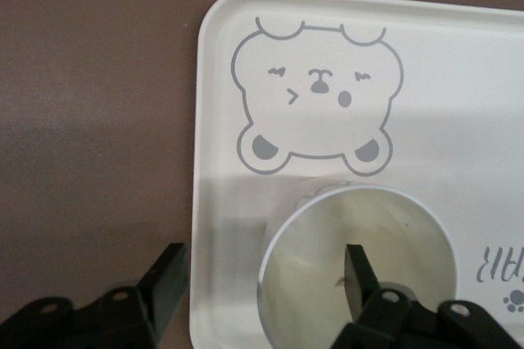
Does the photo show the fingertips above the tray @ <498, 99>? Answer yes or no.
No.
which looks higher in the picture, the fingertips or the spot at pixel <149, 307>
The fingertips.
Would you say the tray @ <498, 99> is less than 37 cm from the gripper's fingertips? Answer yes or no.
Yes.
